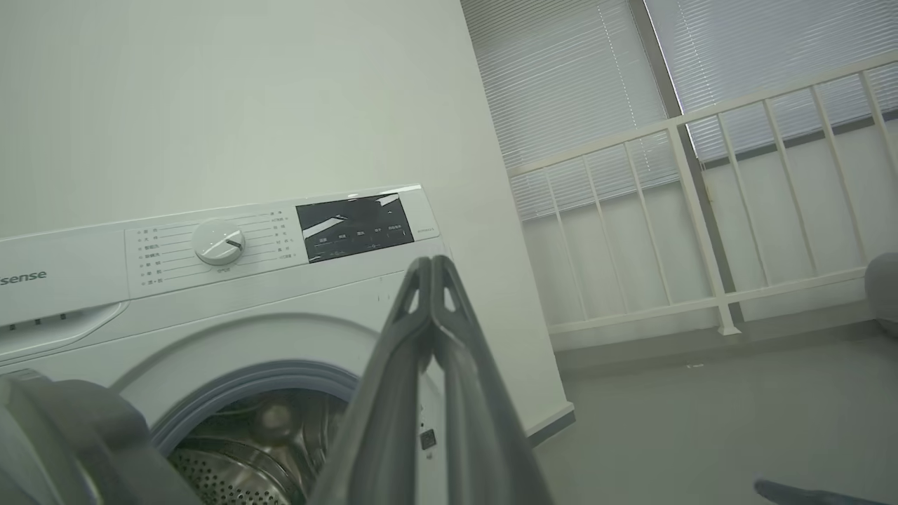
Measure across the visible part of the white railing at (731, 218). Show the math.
Actual size ~ 95.5 cm
Edges: (699, 110), (755, 297)
Size in pixels = sqrt((755 - 699)**2 + (297 - 110)**2) = 195 px
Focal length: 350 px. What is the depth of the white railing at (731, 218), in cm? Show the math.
Distance from the camera = focal length * actual size / size in pixels = 350 * 95.5 / 195 = 171.4 cm
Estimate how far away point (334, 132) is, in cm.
107.8
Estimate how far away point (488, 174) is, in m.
1.306
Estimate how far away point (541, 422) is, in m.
1.248
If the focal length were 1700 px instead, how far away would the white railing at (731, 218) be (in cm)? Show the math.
Distance from the camera = focal length * actual size / size in pixels = 1700 * 95.5 / 195 = 832.6 cm
